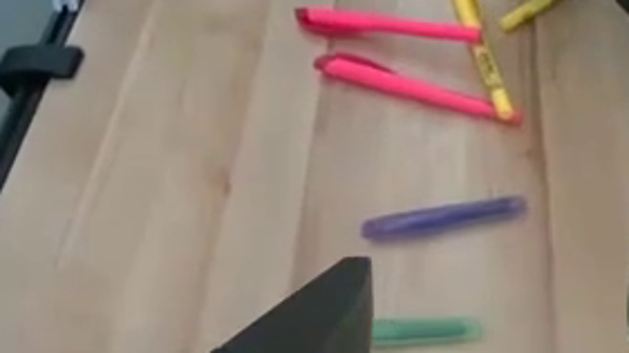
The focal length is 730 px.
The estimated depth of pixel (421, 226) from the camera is 39.1 cm.
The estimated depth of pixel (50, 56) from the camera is 53.9 cm.
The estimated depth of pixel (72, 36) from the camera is 55.9 cm.
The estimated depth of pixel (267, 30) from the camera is 51.3 cm.
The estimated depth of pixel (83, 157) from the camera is 48.7 cm.
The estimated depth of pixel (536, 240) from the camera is 37.2 cm.
